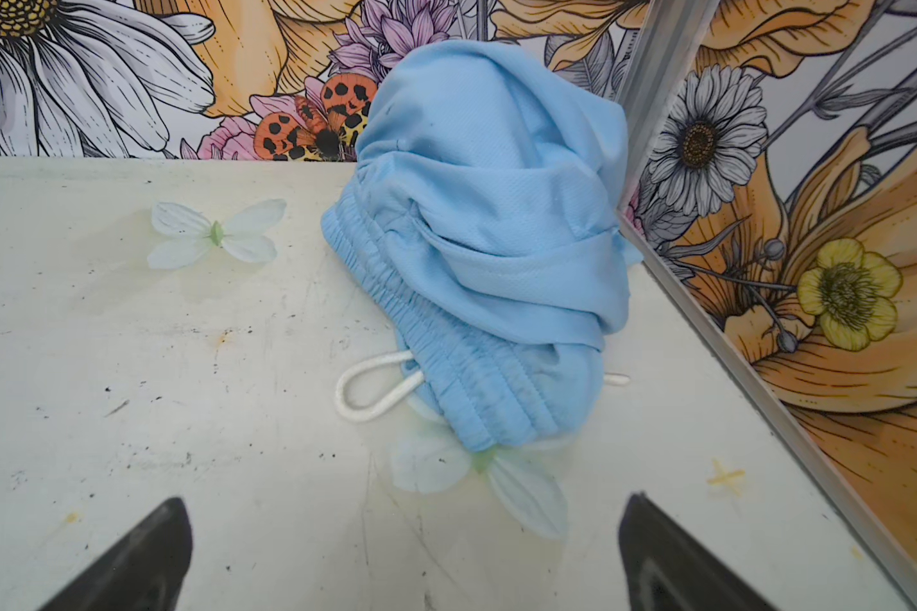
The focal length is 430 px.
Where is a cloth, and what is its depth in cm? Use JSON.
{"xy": [481, 240], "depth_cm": 20.1}
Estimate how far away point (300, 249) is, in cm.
32.5
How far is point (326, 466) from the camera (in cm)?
20.9
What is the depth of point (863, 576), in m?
0.193
